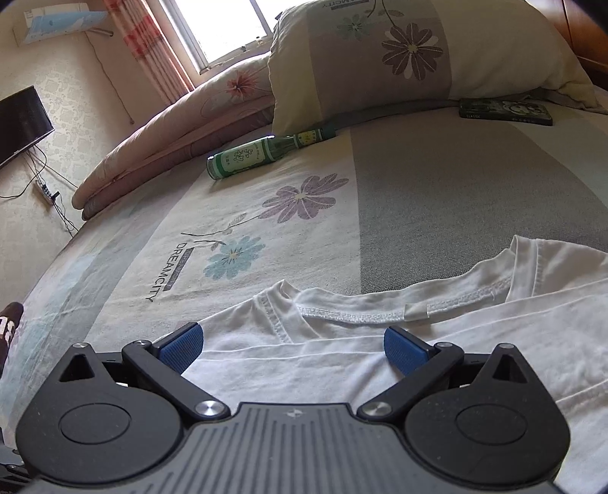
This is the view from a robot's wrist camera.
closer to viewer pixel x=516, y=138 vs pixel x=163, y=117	pixel x=516, y=138
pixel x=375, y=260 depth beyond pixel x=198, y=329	7.9 cm
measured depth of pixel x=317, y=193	32.0 cm
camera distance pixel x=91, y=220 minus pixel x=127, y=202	18.9 cm
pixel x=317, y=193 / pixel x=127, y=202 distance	74.8 cm
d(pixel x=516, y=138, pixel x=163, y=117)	89.5 cm
